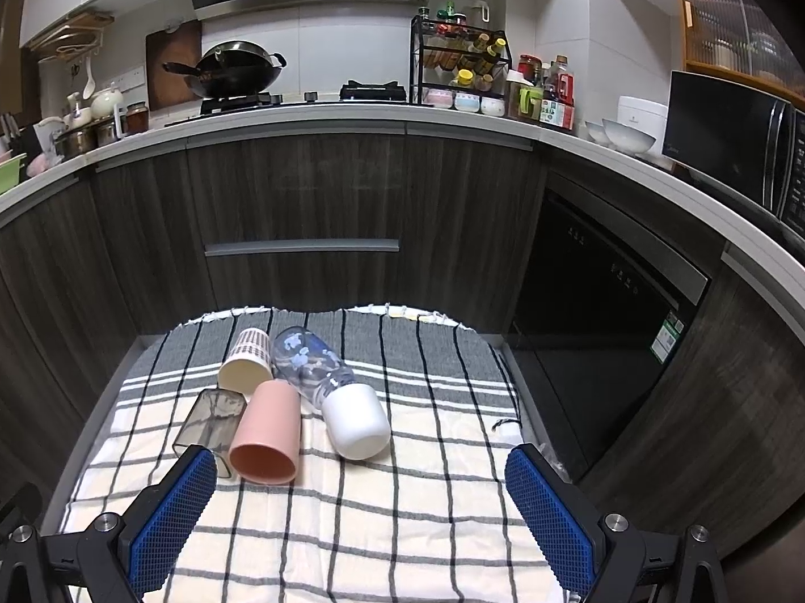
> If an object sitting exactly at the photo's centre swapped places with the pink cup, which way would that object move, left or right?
left
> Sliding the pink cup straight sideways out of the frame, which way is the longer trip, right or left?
right
